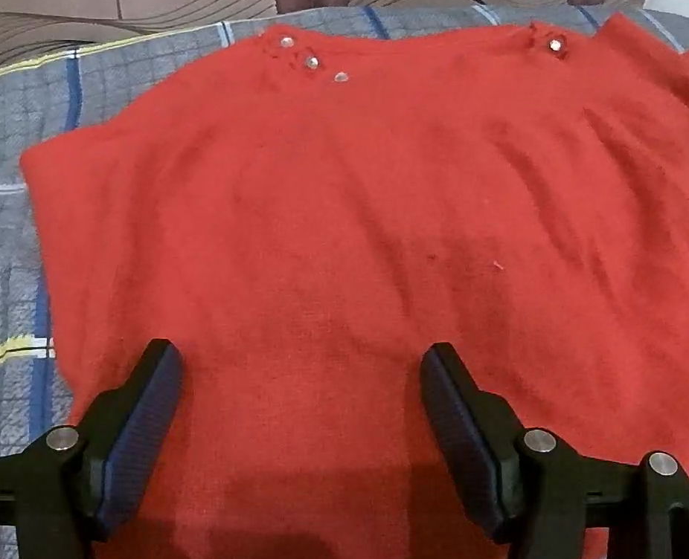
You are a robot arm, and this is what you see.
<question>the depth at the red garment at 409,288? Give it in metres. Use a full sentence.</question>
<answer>The photo places the red garment at 409,288 at a depth of 0.138m.</answer>
